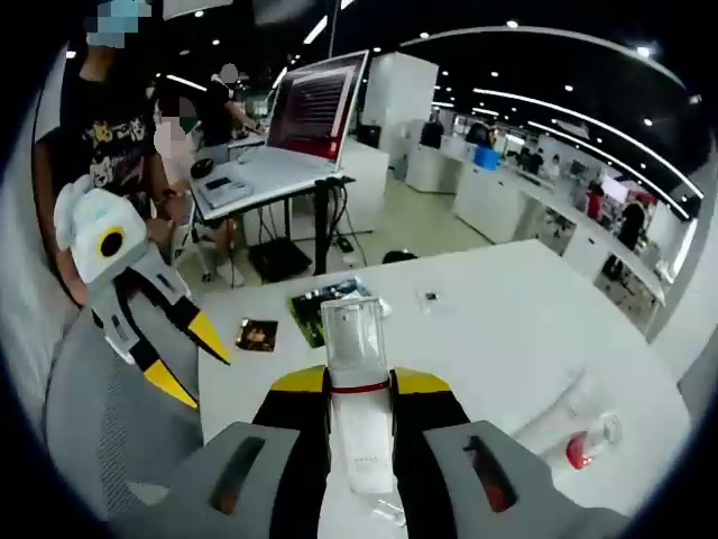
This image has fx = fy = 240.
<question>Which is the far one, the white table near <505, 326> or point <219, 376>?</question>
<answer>the white table near <505, 326></answer>
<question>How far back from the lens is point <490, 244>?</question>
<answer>around 96 inches</answer>
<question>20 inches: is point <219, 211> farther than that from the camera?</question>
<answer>no</answer>
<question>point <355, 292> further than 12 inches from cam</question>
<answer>yes</answer>
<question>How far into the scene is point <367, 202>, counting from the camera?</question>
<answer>around 79 inches</answer>
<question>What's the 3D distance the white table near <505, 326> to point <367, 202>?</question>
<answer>around 69 inches</answer>
